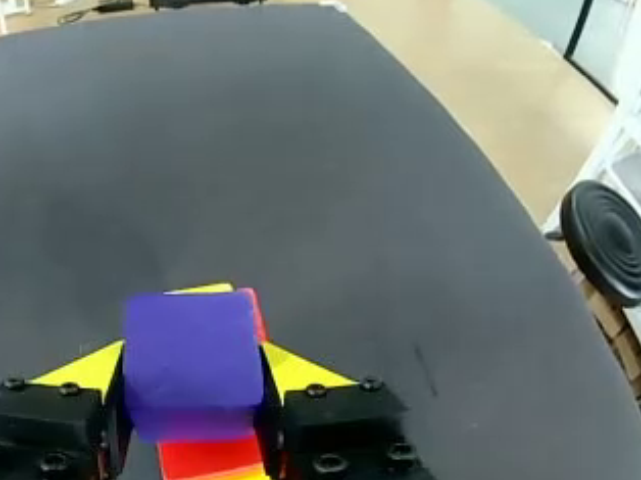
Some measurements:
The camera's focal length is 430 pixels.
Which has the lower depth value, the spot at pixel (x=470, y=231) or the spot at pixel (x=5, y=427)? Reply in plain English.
Comparing the spot at pixel (x=470, y=231) with the spot at pixel (x=5, y=427), the nearer to the camera is the spot at pixel (x=5, y=427).
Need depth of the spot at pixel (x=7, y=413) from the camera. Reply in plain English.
The spot at pixel (x=7, y=413) sits 6.1 centimeters from the camera.
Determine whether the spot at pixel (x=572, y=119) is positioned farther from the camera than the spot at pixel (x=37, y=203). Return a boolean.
true
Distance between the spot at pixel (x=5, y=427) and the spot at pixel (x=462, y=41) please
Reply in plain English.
From the spot at pixel (x=5, y=427) to the spot at pixel (x=462, y=41) it is 300.9 centimeters.
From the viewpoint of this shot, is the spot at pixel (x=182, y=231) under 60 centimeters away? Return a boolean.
true
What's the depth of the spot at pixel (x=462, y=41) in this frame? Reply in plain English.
In camera coordinates, the spot at pixel (x=462, y=41) has a depth of 256.0 centimeters.
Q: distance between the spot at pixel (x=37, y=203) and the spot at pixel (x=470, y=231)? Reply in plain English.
The spot at pixel (x=37, y=203) and the spot at pixel (x=470, y=231) are 35.3 centimeters apart.
